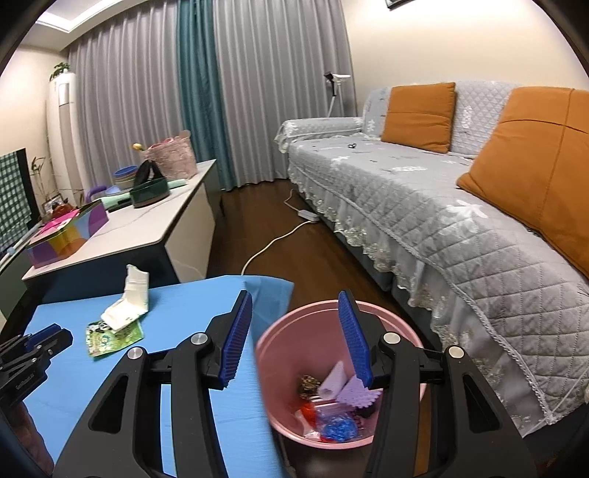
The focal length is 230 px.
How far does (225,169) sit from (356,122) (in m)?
1.261

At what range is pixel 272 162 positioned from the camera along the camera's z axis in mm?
2149

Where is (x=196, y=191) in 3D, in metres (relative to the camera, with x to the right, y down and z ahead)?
(-0.335, -0.171, 0.710)

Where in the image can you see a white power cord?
[280, 238]

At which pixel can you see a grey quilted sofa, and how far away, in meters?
(423,206), 0.416 meters

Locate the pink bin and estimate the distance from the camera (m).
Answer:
(279, 338), 0.345 m

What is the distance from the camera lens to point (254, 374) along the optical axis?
234mm

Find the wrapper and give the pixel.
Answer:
[110,336]

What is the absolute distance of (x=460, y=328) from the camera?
33.1cm

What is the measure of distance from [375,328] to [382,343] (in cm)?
1.3

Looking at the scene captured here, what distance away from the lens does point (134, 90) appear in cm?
140.2

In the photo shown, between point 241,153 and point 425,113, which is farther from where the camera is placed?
point 241,153

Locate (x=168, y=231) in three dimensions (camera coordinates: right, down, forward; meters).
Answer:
(-0.253, -0.021, 0.403)

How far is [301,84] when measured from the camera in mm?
1829

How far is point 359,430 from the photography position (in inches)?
13.58

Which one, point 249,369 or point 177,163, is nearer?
point 249,369

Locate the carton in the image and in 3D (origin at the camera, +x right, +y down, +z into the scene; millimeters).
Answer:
(126, 303), at (-323, 121, 336)

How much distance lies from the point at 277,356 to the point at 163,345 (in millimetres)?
186

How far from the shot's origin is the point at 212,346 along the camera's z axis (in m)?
0.074

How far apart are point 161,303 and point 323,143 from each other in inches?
48.43

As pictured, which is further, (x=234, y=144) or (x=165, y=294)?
(x=234, y=144)

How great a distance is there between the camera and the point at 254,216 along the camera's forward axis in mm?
1484
